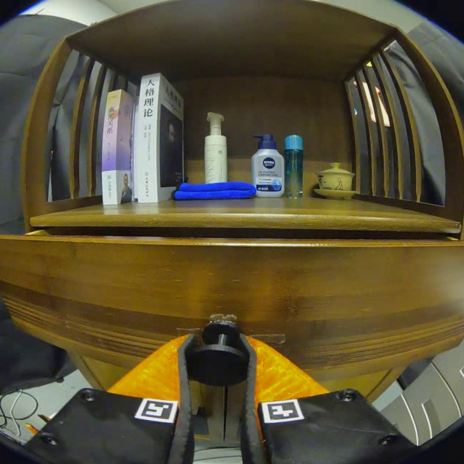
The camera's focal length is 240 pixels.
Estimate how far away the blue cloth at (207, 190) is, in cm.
39.0
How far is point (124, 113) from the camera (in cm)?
31.5
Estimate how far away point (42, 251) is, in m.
0.164
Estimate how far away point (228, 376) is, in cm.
11.1
